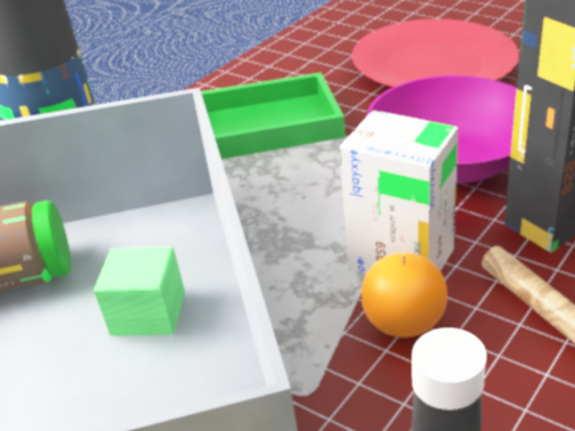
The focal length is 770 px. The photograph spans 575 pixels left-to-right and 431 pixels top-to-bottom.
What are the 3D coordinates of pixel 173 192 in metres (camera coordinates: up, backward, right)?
(0.023, -0.821, -0.115)

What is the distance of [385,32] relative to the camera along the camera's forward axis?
1.09 m

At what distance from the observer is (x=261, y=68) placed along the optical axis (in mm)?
1072

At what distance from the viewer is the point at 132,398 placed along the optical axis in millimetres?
612

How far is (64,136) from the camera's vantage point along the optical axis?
76.2 cm

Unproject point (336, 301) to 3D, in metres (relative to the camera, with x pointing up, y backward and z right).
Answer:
(-0.076, -0.680, 0.043)

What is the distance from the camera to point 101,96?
2.79 m

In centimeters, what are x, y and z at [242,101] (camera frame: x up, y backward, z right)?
(13.9, -97.7, -5.3)

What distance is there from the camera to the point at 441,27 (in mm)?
1097

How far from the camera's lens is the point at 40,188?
78.7 cm

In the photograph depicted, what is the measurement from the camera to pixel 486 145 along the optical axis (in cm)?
85.2

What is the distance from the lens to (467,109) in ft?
2.90
